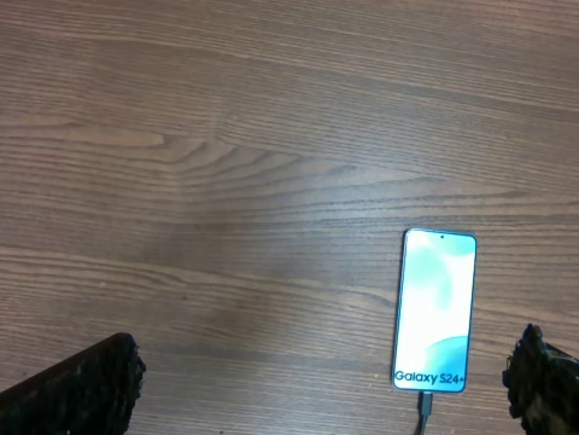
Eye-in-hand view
Relative to the gripper, the phone @ (431, 355) is on the right.
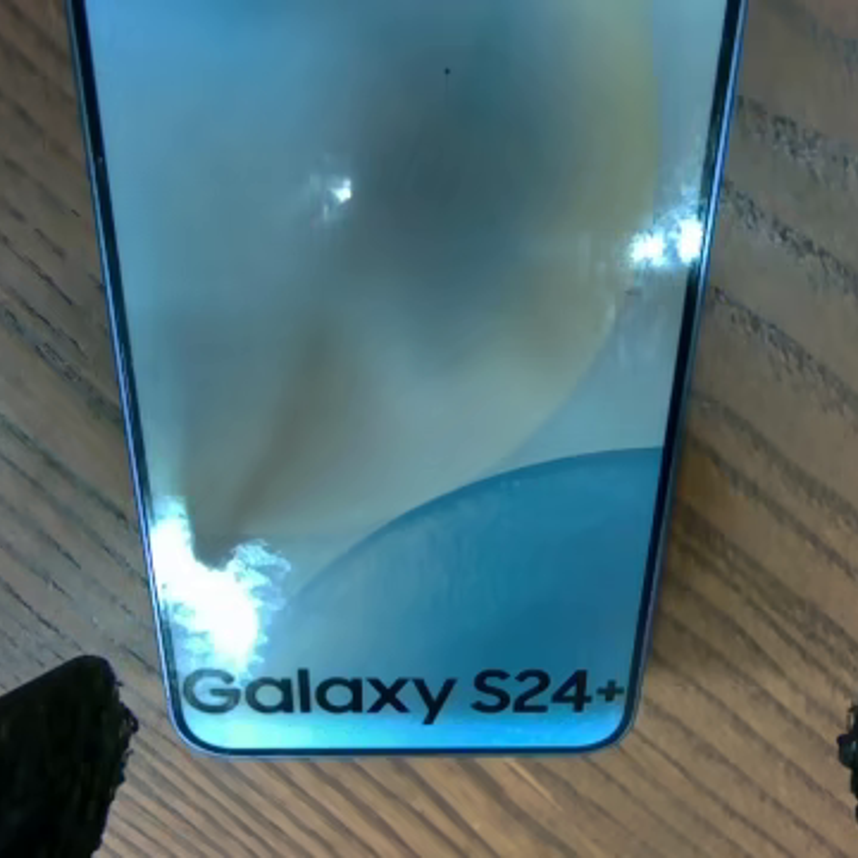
Relative to the gripper, the phone @ (408, 175) is on the left.
